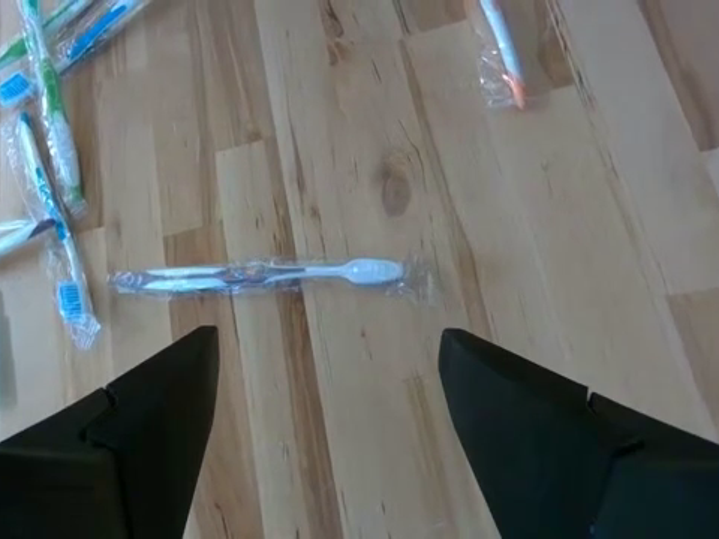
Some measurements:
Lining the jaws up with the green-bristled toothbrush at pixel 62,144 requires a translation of 17.6 cm left and 2.4 cm up.
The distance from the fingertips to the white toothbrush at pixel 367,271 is 16.5 cm.
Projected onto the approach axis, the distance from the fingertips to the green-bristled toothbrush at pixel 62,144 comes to 26.6 cm.
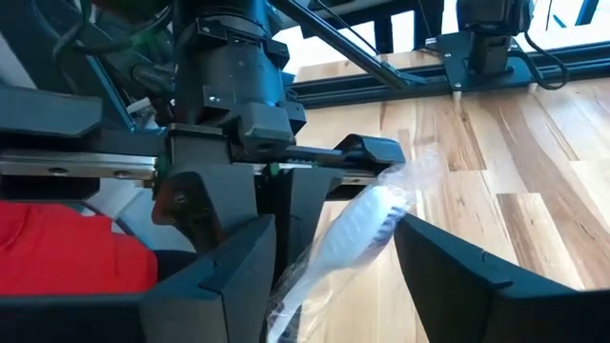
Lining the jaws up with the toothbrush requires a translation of 0.4 cm right and 0.0 cm down.
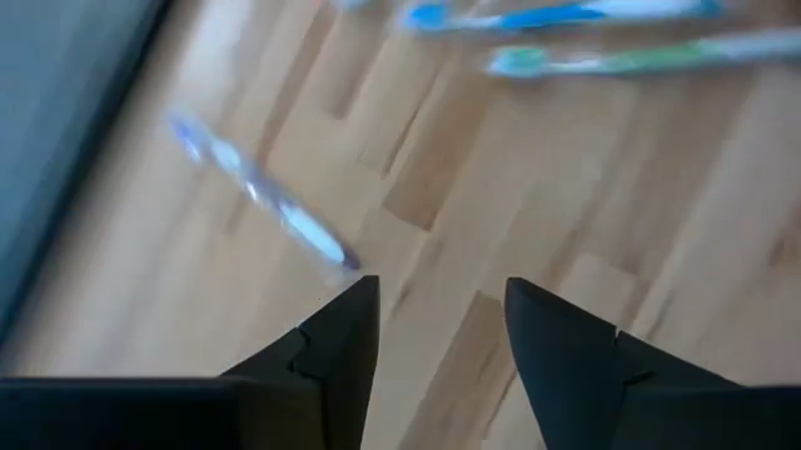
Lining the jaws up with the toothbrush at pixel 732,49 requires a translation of 17.6 cm right and 7.4 cm up.
